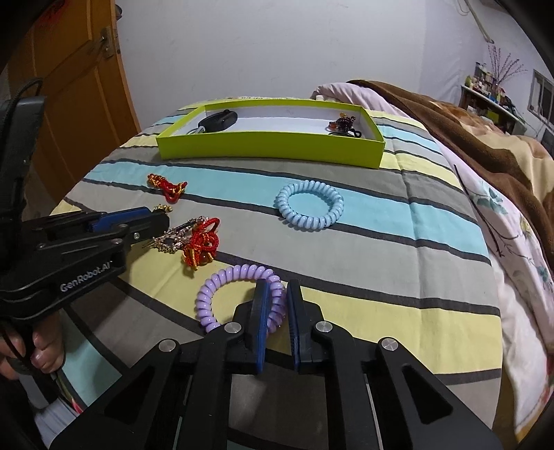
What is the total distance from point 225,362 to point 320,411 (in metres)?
0.063

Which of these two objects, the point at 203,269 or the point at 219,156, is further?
the point at 219,156

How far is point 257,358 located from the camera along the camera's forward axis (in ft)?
0.215

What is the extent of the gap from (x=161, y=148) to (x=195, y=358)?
0.262 metres

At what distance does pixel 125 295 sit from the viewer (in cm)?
12.3

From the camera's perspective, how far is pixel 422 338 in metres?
0.096

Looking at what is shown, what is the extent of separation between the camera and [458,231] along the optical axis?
14.4cm

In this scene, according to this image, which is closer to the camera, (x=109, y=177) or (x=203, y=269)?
(x=203, y=269)

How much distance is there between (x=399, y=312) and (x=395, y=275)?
2.7 cm

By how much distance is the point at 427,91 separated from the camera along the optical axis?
45.83 inches

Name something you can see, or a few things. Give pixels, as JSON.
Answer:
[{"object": "purple coil hair tie", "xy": [239, 298]}, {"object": "orange door", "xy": [76, 90]}]

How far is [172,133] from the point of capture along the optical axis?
0.260 m

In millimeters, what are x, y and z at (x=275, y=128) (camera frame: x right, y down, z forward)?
(0, -151, 286)

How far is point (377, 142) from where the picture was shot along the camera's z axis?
186 millimetres

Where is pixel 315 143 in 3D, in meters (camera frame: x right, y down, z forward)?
(0.041, -0.091, 0.201)

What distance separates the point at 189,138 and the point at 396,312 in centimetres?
26.1

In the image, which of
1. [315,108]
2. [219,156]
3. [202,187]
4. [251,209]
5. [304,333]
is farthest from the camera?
[315,108]

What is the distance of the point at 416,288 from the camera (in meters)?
0.118
